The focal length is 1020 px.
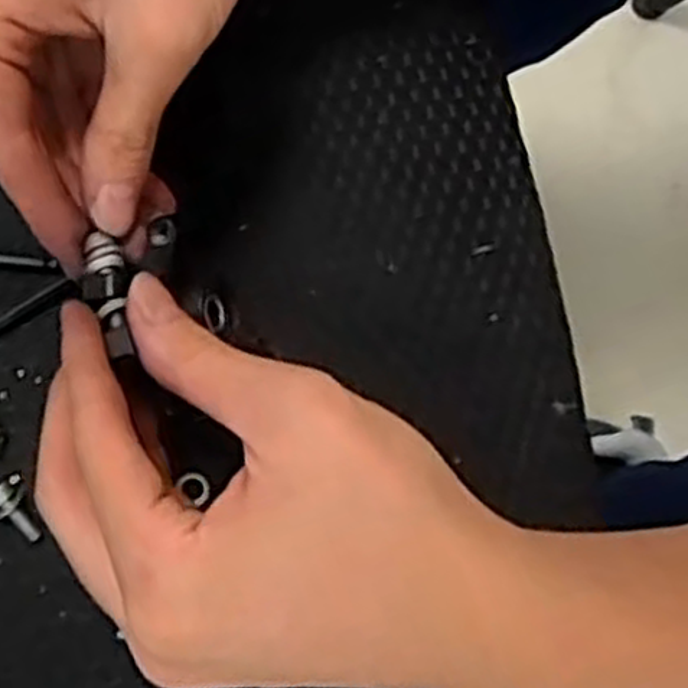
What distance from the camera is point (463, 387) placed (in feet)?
1.195

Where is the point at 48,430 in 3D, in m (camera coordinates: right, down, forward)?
(-0.080, 0.024, 0.273)

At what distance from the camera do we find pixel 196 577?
23.4 cm

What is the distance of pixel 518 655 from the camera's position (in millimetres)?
255

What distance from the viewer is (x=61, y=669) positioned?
12.99 inches

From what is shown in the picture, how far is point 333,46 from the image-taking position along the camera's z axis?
1.205ft

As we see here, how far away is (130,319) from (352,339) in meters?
0.103

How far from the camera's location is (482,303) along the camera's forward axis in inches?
14.50

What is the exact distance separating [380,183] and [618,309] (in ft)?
1.770

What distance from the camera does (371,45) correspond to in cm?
37.1

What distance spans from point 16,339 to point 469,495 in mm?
170

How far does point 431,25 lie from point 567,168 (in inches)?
21.38

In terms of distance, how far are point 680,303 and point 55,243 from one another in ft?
2.242

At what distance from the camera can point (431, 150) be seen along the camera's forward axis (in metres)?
0.373

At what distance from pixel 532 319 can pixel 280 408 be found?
0.142 metres

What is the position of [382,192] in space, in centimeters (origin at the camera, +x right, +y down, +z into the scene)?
(1.3, -5.5, 36.8)

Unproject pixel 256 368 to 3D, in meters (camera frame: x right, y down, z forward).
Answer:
(-0.023, 0.006, 0.264)

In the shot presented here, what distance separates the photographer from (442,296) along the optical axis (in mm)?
366
